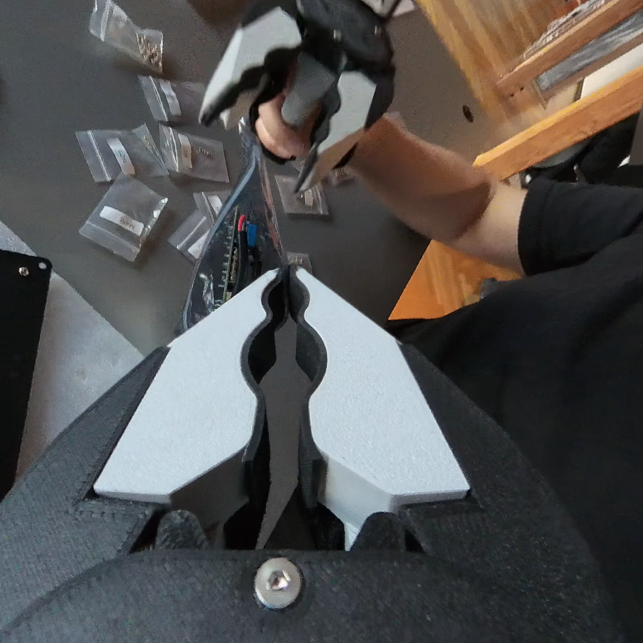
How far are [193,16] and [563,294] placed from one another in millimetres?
433

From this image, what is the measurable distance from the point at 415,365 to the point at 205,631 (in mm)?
63

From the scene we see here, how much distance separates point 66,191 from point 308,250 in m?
0.218

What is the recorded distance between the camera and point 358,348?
0.096 m

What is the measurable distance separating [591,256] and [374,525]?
42.4 cm

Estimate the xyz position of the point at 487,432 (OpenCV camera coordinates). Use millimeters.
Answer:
(31, 21, 78)

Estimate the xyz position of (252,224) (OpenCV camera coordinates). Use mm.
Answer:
(-26, -36, 141)

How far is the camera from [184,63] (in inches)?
13.88

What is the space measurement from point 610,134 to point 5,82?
119.75 inches

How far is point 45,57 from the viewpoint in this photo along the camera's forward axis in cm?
27.0

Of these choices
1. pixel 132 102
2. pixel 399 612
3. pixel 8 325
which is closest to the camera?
pixel 399 612

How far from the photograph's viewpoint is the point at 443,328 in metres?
0.422

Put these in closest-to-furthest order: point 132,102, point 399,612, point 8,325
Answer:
point 399,612 < point 8,325 < point 132,102

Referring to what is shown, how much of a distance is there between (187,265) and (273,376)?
0.387ft

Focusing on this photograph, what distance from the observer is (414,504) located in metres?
0.066

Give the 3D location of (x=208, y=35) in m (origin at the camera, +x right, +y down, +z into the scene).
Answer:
(-0.115, -0.289, 0.379)

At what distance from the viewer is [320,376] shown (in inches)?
3.83

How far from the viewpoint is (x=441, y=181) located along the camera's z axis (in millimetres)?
436

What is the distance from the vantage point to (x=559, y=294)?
35.6cm

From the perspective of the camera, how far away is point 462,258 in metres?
2.853

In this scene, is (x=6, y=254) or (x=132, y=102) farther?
(x=132, y=102)
